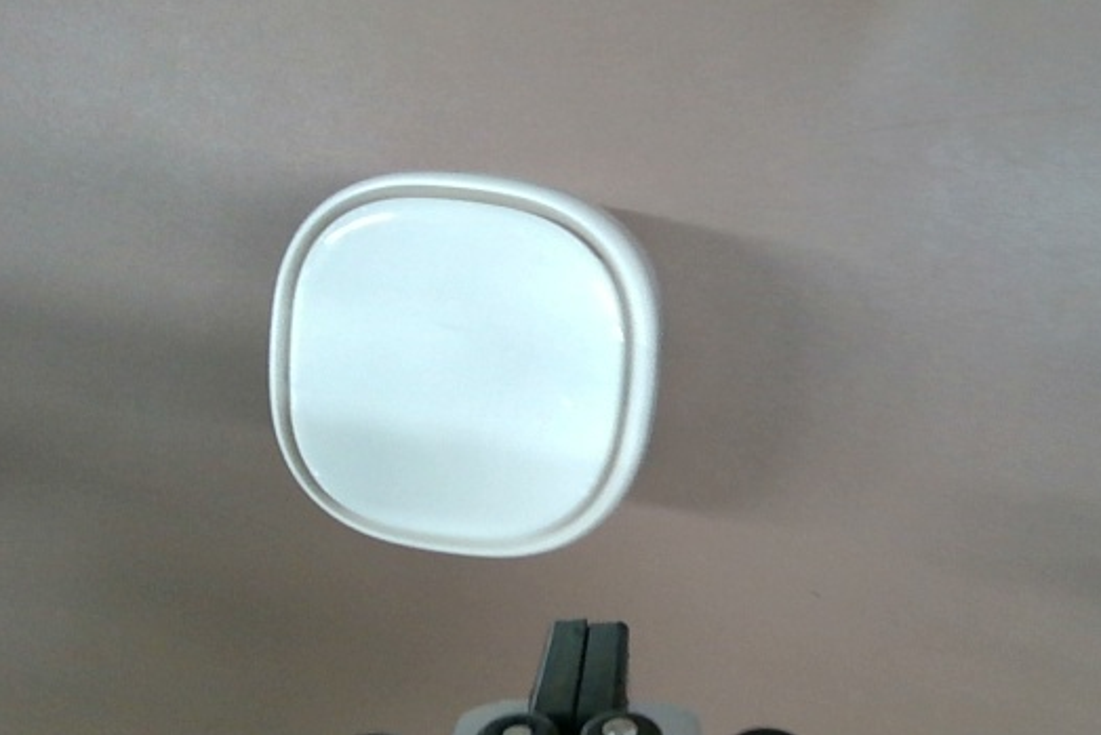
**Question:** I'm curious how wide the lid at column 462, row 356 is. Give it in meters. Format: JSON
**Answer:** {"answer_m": 0.133}

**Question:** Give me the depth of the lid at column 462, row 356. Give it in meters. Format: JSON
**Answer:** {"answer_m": 0.274}

